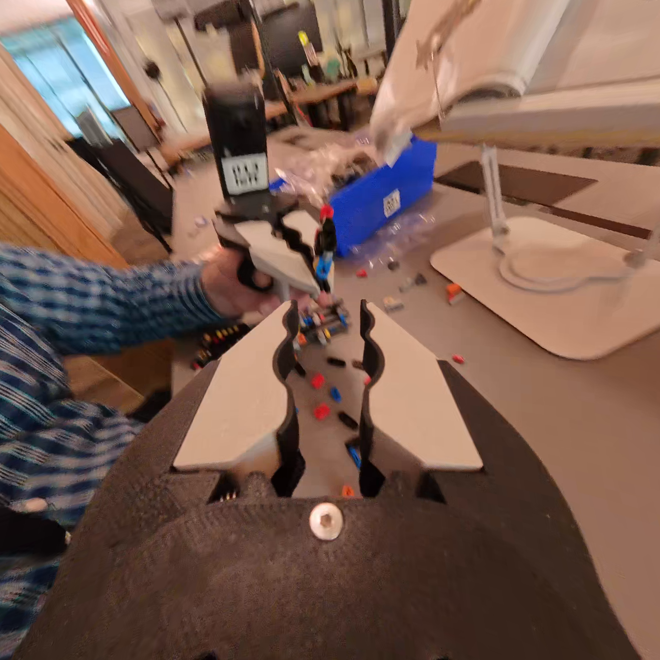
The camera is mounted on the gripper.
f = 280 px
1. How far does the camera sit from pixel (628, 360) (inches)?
9.2
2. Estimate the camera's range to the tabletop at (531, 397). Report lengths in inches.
9.3
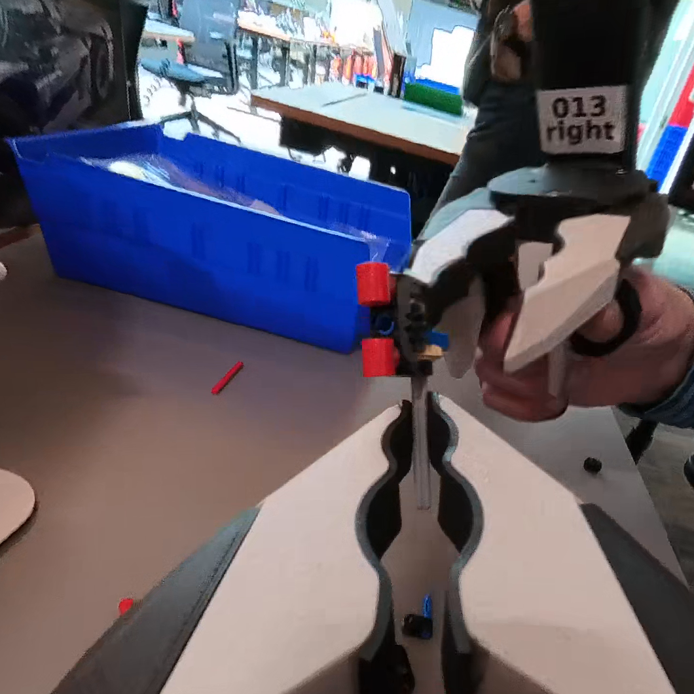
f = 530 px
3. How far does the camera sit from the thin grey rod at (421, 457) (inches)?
5.1
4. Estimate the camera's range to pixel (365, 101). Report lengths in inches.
88.9
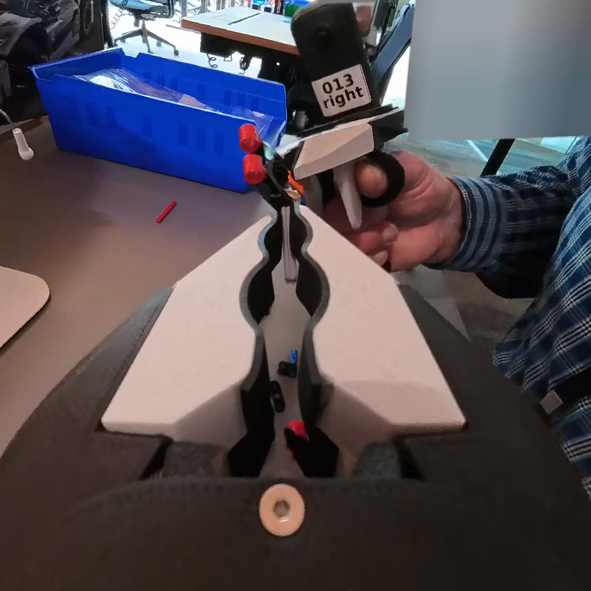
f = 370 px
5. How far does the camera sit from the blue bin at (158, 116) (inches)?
16.5
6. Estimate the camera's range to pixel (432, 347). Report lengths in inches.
3.2
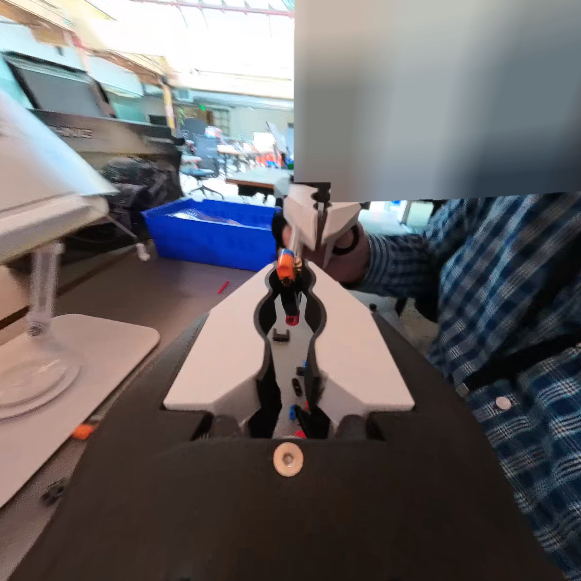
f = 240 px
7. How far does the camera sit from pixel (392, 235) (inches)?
15.4
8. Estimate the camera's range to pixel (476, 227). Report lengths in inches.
12.8
